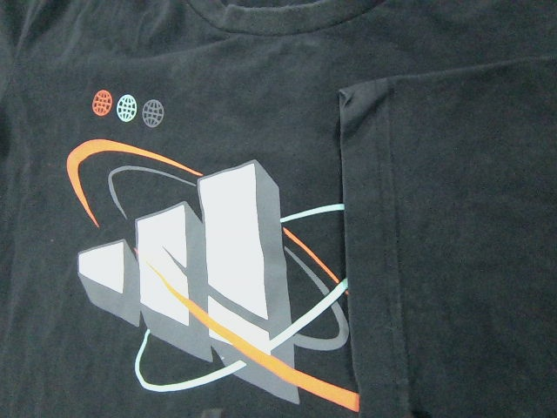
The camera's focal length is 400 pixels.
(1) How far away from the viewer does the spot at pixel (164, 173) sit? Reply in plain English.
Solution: The distance from the camera to the spot at pixel (164, 173) is 25.0 cm.
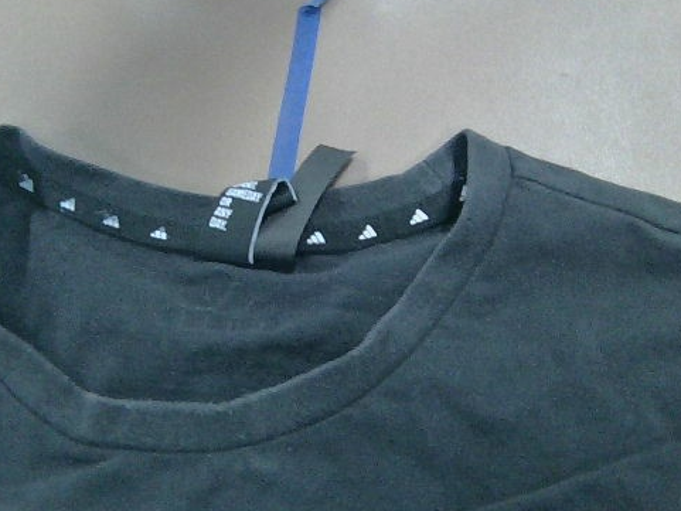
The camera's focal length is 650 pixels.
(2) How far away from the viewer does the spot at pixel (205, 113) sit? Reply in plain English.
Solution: The distance from the camera to the spot at pixel (205, 113) is 26.9 cm.
